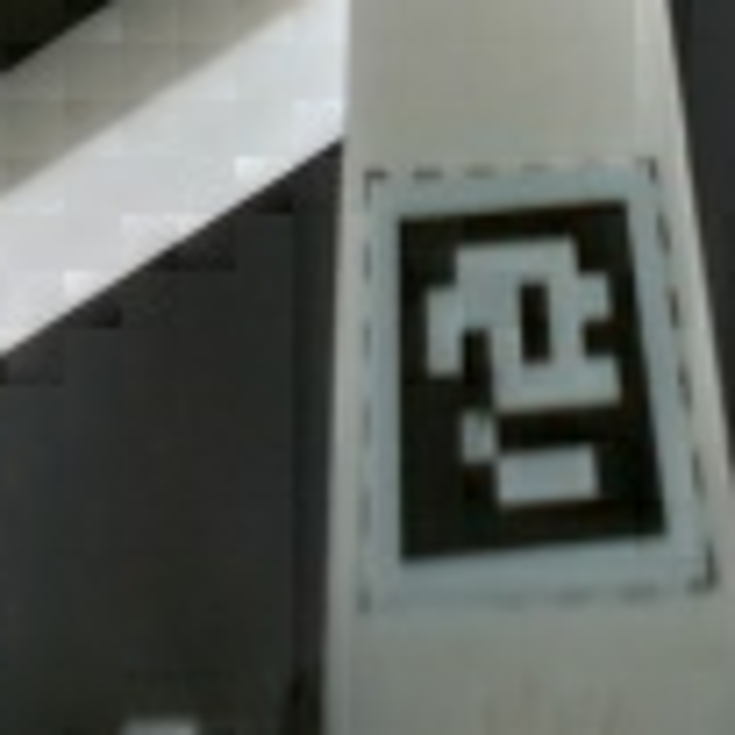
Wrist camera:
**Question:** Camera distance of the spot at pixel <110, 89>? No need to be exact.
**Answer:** 0.24 metres.

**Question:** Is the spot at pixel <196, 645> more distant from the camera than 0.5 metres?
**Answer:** No.

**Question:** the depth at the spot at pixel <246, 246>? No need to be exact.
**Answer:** 0.28 metres.

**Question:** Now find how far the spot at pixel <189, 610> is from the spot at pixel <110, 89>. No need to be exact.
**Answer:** 0.11 metres.

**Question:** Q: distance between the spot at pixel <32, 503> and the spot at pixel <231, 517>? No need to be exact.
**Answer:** 0.05 metres.

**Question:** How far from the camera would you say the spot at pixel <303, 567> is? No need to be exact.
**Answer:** 0.33 metres.

